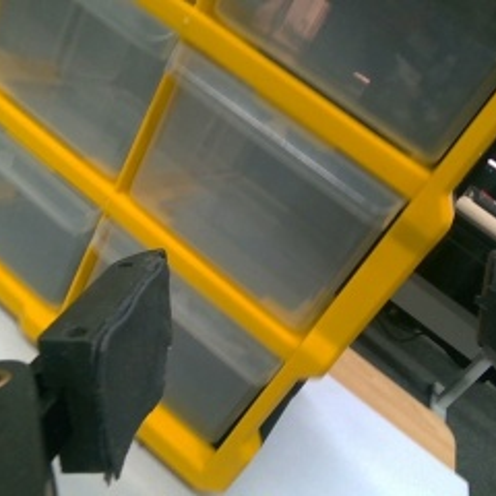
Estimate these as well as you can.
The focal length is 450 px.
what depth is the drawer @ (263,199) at 199 millimeters
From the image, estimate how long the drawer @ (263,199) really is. 110 millimeters
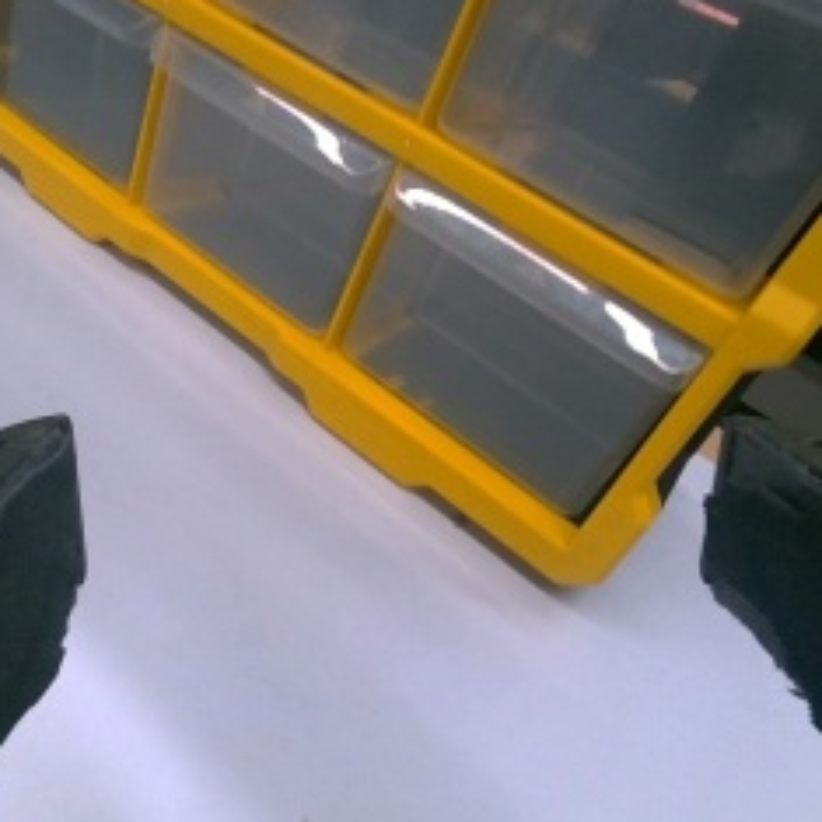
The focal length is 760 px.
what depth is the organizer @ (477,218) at 251 millimeters
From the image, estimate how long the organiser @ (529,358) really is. 112 millimeters
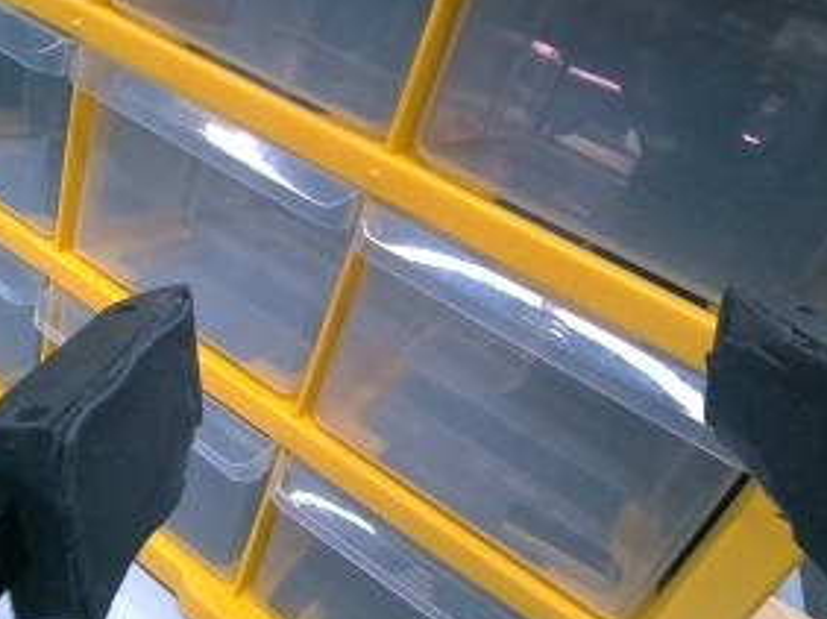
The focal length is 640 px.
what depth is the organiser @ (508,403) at 177 millimeters
